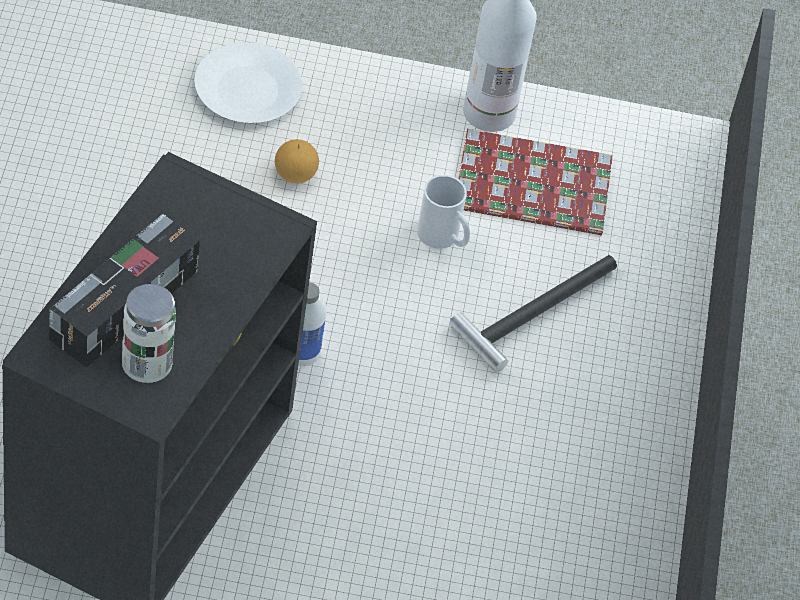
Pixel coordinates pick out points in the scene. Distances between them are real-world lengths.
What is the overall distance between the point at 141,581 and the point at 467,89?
1.109 metres

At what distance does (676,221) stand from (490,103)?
35.6 centimetres

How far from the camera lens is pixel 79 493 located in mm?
3673

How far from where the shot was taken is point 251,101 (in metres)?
4.456

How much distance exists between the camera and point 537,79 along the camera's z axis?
17.958 ft

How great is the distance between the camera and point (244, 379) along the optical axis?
147.55 inches

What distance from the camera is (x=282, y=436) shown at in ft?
13.326

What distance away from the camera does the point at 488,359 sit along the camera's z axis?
13.671 ft

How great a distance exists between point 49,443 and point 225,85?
1.026m

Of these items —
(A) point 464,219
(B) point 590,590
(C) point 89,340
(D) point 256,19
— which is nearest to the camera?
(C) point 89,340

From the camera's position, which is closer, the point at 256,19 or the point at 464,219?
the point at 464,219

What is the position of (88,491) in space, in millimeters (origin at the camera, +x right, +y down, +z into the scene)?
(-418, 257, 3658)

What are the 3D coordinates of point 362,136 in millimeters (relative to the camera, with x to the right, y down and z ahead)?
(-61, -266, 4440)

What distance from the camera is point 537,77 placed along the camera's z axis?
5477 millimetres

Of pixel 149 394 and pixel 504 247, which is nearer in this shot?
pixel 149 394

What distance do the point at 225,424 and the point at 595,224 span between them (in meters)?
0.805

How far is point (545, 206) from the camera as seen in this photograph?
4378mm
